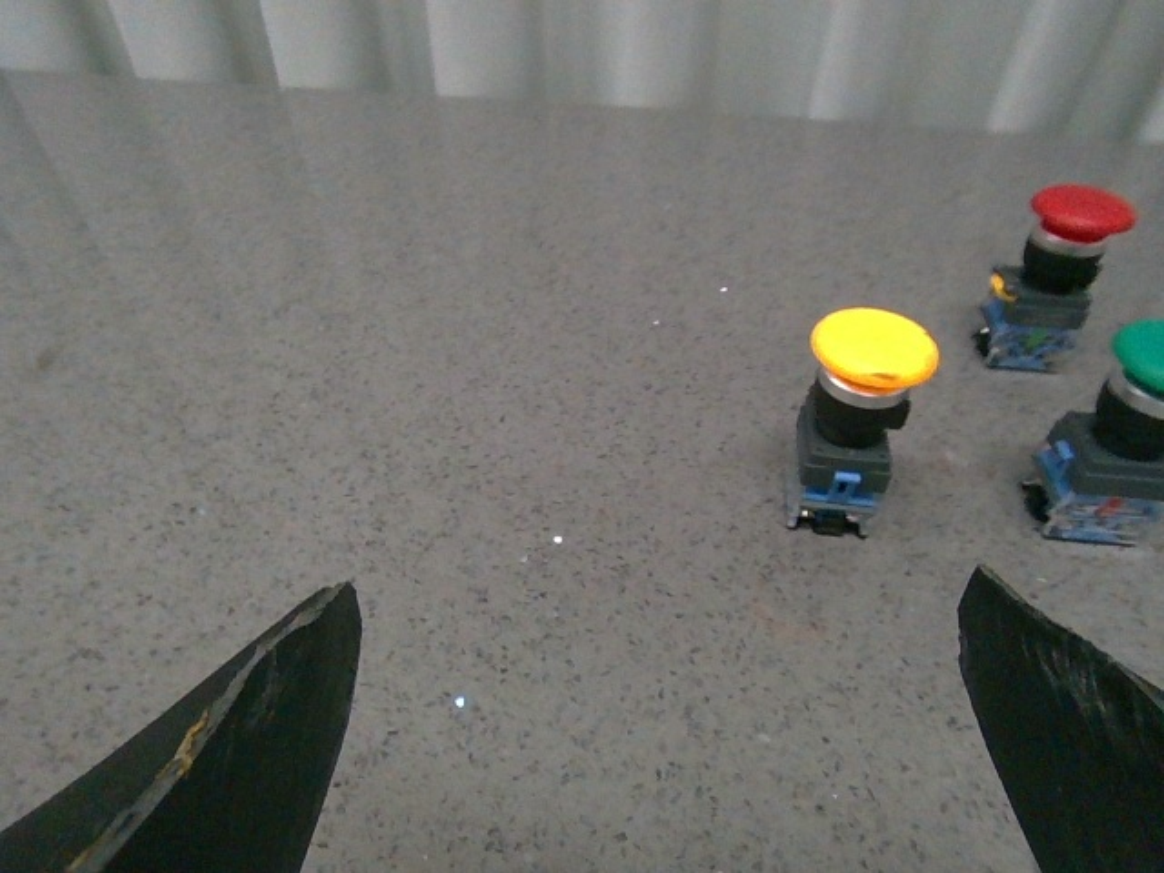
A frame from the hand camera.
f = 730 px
The red button at (1081, 213) sits 12 inches from the camera.
Taking depth into account, the red button at (1081, 213) and the yellow cap at (875, 350) are 6 inches apart.
The green button at (1137, 346) lies at roughly 9 inches from the camera.
